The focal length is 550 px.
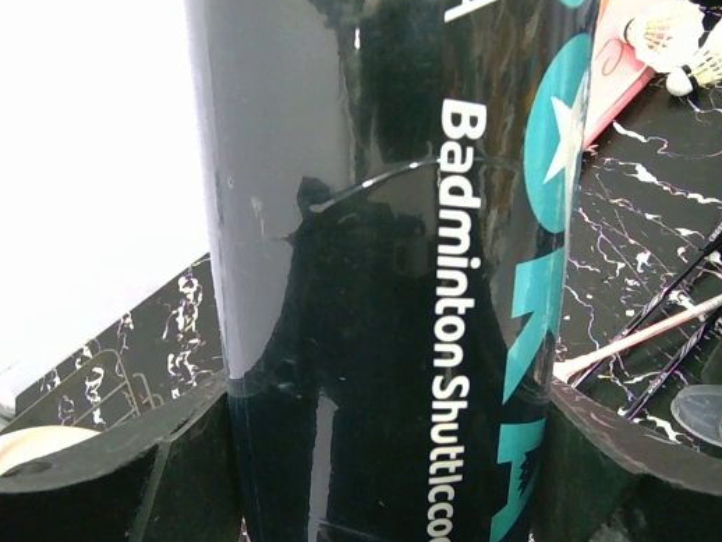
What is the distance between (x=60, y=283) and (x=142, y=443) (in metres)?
0.669

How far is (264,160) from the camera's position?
0.077 metres

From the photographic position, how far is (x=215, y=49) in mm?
76

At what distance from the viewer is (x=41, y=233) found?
626mm

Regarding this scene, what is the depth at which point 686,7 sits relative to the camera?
515 millimetres

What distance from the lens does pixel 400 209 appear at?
0.073 m

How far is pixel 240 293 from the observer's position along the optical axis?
0.088m

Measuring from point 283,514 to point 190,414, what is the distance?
25mm

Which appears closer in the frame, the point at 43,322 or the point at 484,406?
the point at 484,406

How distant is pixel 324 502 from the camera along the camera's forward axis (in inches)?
3.59

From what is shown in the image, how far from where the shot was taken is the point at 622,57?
1.867ft

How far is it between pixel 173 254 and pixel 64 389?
0.214 meters

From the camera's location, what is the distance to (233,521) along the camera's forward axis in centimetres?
12.4

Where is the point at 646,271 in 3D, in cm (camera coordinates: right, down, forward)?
(23.6, 0.0, 43.5)

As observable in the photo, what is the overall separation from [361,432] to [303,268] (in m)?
0.028

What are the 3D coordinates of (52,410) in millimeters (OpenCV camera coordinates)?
(-377, 171, 674)

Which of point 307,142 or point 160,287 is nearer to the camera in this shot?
point 307,142

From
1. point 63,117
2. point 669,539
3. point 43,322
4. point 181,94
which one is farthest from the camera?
point 43,322

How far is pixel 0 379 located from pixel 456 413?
0.788 m

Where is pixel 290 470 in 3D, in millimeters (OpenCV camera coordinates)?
(-12, 34, 92)

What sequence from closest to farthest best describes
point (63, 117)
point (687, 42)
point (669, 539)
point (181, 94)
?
1. point (669, 539)
2. point (687, 42)
3. point (63, 117)
4. point (181, 94)

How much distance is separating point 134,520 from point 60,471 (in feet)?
0.048
